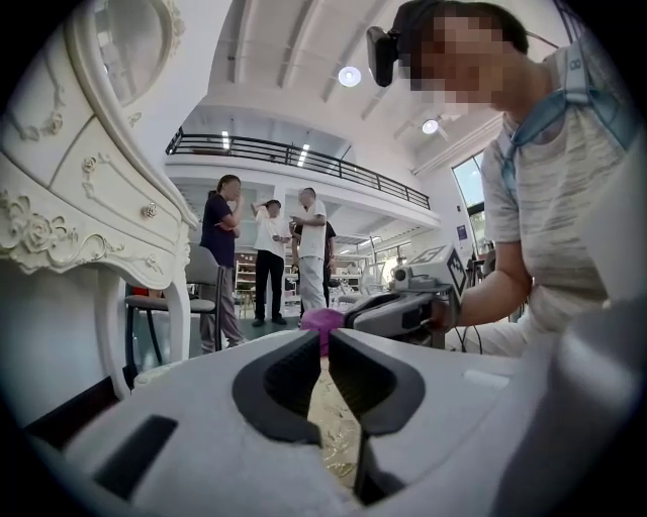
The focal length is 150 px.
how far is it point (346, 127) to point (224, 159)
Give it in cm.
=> 350.4cm.
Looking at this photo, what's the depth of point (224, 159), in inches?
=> 90.0in.
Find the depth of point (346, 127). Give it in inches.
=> 146.6in.
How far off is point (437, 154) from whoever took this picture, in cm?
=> 388.6cm.
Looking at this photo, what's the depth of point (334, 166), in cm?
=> 358.4cm.
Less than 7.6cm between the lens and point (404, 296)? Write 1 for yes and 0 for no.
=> 0
